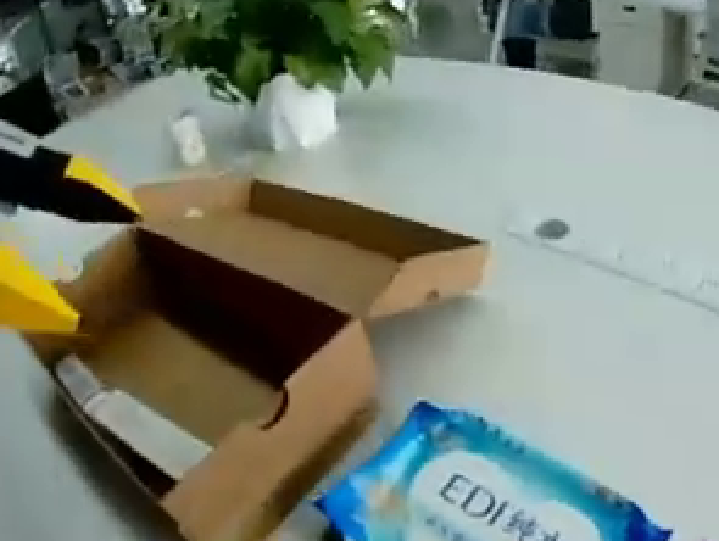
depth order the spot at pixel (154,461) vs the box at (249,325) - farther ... box at (249,325)
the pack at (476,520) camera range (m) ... 0.24
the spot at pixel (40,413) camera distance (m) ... 0.40
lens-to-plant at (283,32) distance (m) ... 0.65
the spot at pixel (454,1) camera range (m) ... 5.38
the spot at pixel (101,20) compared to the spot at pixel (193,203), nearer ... spot at pixel (193,203)
